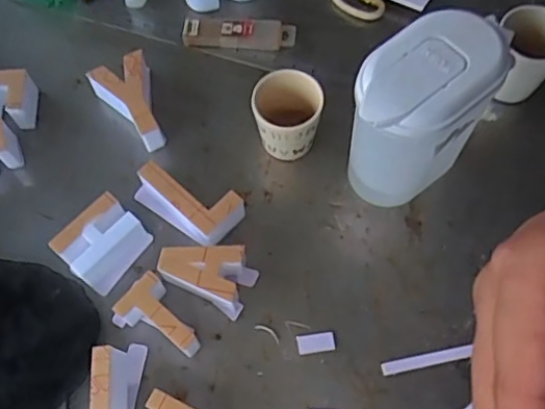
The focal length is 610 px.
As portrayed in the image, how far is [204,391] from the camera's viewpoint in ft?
1.98

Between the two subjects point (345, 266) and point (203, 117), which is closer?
point (345, 266)

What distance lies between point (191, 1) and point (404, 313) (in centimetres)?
47.7

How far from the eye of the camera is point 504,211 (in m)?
0.69

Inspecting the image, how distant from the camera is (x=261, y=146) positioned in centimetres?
70.9

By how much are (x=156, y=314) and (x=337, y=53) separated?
393mm

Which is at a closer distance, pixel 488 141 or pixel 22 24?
pixel 488 141

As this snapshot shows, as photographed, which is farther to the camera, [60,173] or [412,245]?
[60,173]

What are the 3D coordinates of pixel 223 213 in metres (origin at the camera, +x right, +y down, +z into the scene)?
(-0.051, 0.010, 0.627)

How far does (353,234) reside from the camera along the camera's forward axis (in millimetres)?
668

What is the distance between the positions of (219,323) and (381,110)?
276 millimetres

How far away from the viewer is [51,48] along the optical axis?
812 millimetres

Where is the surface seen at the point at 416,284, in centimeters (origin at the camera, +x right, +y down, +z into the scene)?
(15.1, 8.4, 64.1)

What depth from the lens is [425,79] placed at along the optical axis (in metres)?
0.52

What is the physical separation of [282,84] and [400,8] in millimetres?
243

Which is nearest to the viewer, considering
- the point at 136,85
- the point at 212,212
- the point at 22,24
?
the point at 212,212

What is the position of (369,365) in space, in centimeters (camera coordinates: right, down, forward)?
(9.6, 16.0, 60.6)

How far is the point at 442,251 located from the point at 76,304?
0.39 metres

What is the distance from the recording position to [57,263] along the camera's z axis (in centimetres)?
64.7

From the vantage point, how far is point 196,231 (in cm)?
63.7

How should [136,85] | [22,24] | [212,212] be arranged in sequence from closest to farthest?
[212,212] < [136,85] < [22,24]

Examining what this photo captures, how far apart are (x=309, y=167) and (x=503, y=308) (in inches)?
20.38

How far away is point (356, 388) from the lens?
59.8cm
